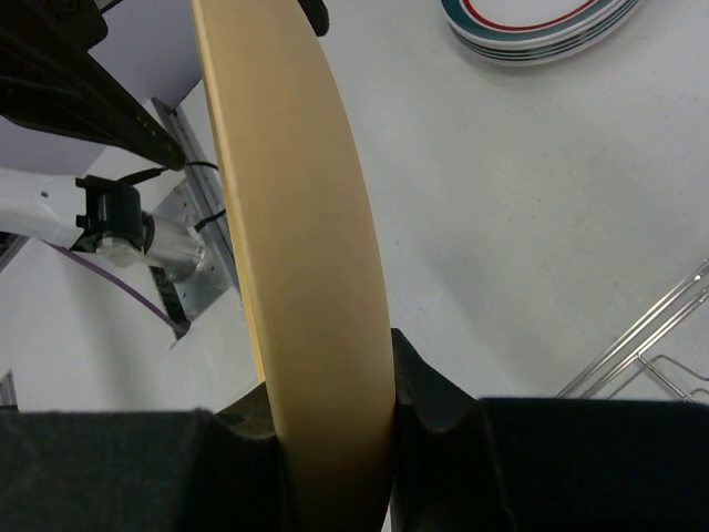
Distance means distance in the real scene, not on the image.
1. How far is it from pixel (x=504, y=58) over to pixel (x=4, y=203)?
0.49 metres
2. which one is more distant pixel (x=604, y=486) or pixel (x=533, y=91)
Pixel (x=533, y=91)
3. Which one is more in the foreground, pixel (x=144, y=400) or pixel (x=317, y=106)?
Pixel (x=317, y=106)
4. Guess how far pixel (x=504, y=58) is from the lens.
0.42 metres
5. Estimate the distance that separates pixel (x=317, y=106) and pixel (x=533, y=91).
0.42 metres
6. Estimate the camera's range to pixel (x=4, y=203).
0.40 metres
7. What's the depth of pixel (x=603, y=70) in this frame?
0.40 metres
